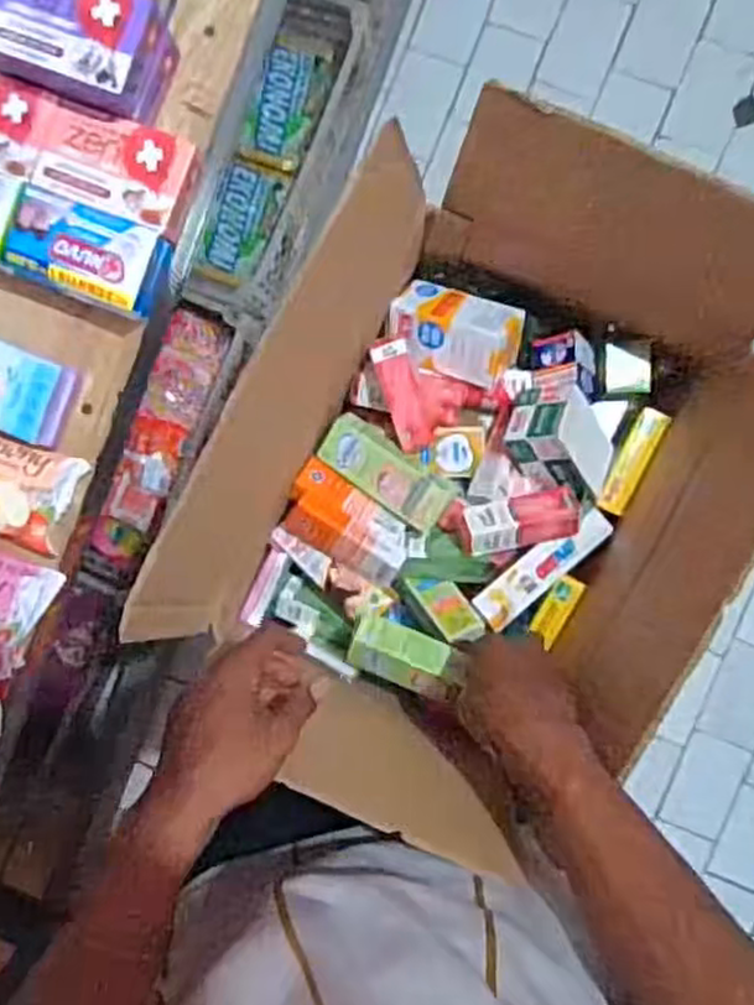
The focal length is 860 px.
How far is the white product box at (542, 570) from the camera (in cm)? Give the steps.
Endpoints: (483, 617), (602, 514)
Real span ≈ 13.5 cm
Span in pixels = sqrt((602 - 483)^2 + (617 - 514)^2) = 157 px
Depth = focal length * real span / span in pixels = 860 * 13.5 / 157 = 73.9 cm
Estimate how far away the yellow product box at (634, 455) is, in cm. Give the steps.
Endpoints: (658, 410), (603, 512)
Real span ≈ 10.1 cm
Span in pixels = sqrt((658 - 603)^2 + (512 - 410)^2) = 116 px
Depth = focal length * real span / span in pixels = 860 * 10.1 / 116 = 74.9 cm
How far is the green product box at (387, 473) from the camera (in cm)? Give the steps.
Endpoints: (329, 427), (444, 513)
Real span ≈ 12.3 cm
Span in pixels = sqrt((444 - 329)^2 + (513 - 427)^2) = 144 px
Depth = focal length * real span / span in pixels = 860 * 12.3 / 144 = 73.5 cm
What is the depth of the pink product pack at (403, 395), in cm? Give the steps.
Endpoints: (385, 340), (425, 449)
Real span ≈ 9.8 cm
Span in pixels = sqrt((425 - 385)^2 + (449 - 340)^2) = 116 px
Depth = focal length * real span / span in pixels = 860 * 9.8 / 116 = 72.7 cm
